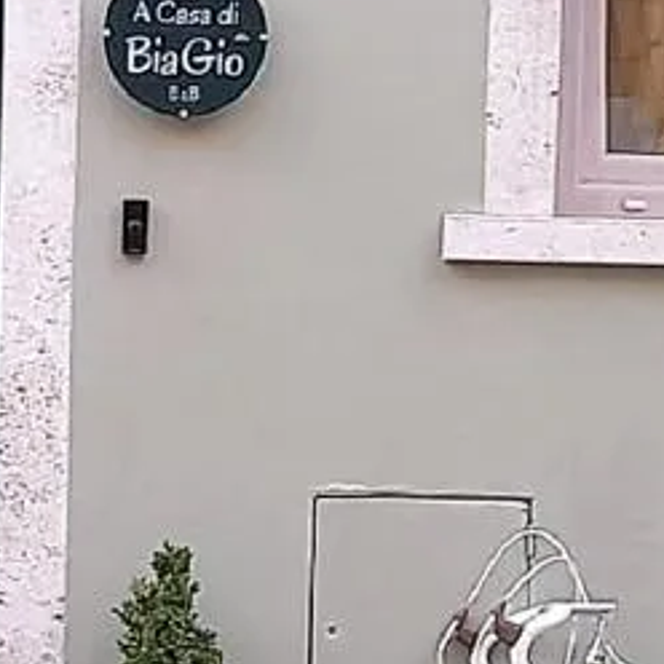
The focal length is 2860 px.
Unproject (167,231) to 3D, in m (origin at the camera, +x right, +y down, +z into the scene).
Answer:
(-0.35, -0.22, 6.15)

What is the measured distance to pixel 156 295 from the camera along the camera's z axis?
6155mm

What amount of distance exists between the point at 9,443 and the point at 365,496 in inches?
30.6

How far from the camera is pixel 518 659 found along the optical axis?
5.93 m

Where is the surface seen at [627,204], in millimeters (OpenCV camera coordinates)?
(653, -281, 6357)

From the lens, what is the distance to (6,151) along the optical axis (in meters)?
6.11

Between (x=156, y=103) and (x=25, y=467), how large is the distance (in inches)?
32.7

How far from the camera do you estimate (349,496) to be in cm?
618

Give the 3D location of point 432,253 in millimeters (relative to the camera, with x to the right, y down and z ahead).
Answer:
(216, -170, 6181)

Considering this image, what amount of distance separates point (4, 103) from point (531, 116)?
113cm

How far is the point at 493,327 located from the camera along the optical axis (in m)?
6.19

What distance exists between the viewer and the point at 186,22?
6.08 metres

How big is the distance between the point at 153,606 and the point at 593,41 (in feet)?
5.28

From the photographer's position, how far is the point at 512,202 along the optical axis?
617 cm

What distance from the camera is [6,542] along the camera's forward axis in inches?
241

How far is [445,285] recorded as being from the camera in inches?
243
